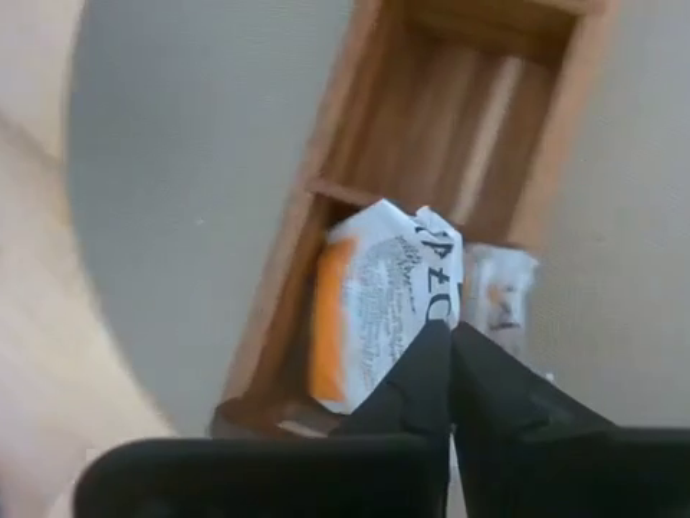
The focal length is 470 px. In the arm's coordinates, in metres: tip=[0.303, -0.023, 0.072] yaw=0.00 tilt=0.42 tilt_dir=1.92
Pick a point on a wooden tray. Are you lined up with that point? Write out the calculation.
Wooden tray: at (457, 88)
Where the gripper would land: (460, 313)
Error right in the picture ≈ -0.001 m
Error up in the picture ≈ 0.091 m
Picture right, in the arm's axes = (cos(yaw), sin(yaw)) = (cos(0.00), sin(0.00)) = (1.000, 0.000)
Picture up, in the arm's axes = (-sin(yaw), cos(yaw)) = (0.000, 1.000)
Move = error right × picture right + error up × picture up = -0.001 × (1.000, 0.000) + 0.091 × (0.000, 1.000) = (-0.001, 0.091) m
Goal = tip + move = (0.303, -0.023) + (-0.001, 0.091) = (0.302, 0.068) m
Distance to move = √((-0.001)² + 0.091²) = 0.091 m
Lined up (within 0.02 m)? 0.091 ≥ 0.02, so no
